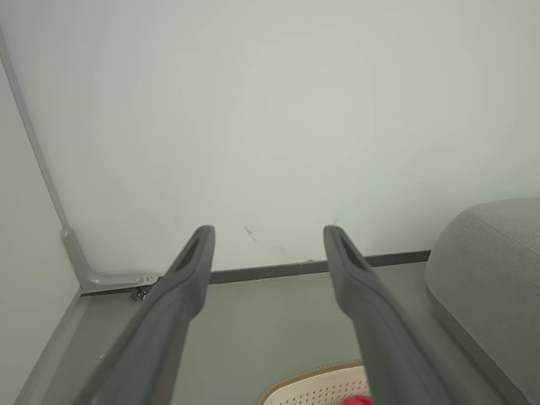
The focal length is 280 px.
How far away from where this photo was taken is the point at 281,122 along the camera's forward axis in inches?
27.16

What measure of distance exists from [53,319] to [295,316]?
0.589m

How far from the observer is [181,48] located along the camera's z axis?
1.940 feet

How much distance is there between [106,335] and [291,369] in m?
0.479

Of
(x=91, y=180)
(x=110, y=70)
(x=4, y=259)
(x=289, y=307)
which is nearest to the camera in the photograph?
(x=4, y=259)

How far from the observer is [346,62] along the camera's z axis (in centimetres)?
64.2

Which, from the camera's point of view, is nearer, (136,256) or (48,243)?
(48,243)

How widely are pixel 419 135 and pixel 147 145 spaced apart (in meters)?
0.723

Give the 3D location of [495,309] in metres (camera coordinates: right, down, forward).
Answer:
(0.427, 0.203, 0.502)

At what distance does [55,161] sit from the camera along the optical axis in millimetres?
658

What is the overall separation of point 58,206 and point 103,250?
165 millimetres

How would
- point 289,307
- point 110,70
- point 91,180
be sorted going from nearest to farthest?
point 110,70 < point 91,180 < point 289,307

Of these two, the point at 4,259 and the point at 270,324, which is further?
the point at 270,324

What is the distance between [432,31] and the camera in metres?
0.627

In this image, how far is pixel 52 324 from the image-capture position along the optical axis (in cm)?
62.8

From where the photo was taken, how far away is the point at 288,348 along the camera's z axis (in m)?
0.678

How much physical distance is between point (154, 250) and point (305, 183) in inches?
18.66

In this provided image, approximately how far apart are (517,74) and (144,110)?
3.200 feet

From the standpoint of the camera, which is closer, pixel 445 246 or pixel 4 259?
pixel 4 259

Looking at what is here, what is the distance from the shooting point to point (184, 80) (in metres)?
0.620

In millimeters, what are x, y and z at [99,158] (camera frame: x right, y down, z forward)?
(-417, -108, 670)

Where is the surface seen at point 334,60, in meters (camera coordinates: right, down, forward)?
(0.155, -0.337, 0.637)

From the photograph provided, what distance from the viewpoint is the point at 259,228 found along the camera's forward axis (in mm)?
819
